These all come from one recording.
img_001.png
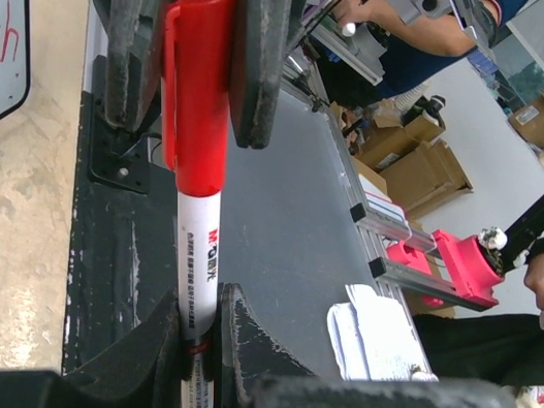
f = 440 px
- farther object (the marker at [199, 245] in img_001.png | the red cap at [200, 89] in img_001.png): The marker
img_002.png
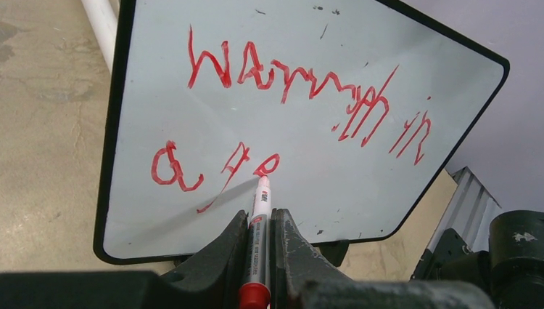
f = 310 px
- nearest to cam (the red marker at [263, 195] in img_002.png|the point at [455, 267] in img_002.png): The red marker at [263, 195] in img_002.png
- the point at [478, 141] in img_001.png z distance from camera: 2774 mm
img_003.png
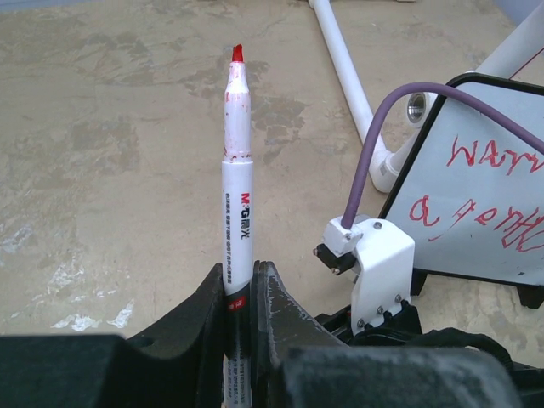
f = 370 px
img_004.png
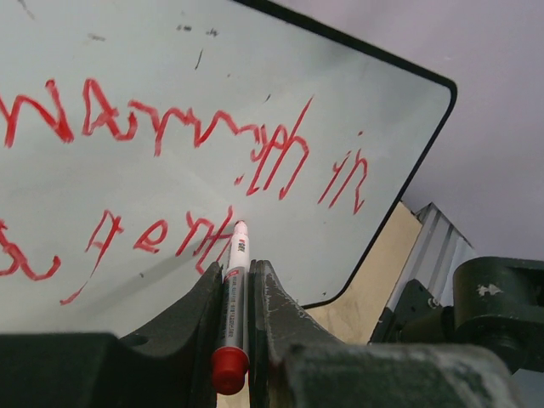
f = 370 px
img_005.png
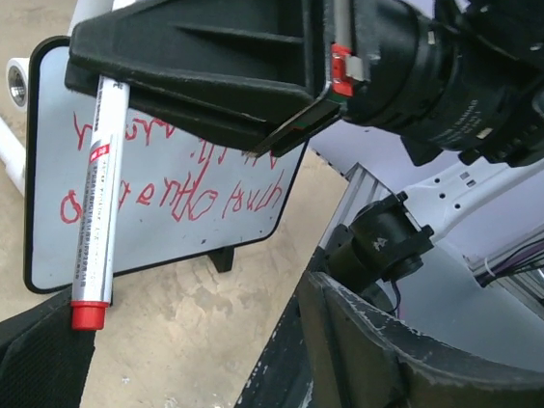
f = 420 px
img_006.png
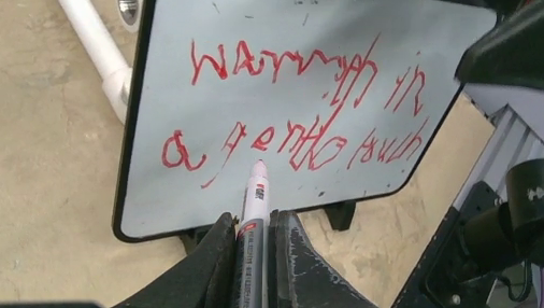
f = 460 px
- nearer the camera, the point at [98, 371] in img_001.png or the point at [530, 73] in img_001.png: The point at [98, 371] in img_001.png
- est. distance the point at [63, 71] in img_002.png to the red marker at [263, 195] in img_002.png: 245 mm
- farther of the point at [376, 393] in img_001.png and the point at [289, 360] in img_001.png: The point at [289, 360] in img_001.png
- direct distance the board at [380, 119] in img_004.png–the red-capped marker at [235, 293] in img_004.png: 166 mm
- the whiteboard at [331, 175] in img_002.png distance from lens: 248 mm
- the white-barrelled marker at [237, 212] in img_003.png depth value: 113 mm
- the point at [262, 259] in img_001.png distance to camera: 574 mm
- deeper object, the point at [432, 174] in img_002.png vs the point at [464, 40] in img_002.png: The point at [432, 174] in img_002.png
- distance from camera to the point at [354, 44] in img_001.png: 1414 mm
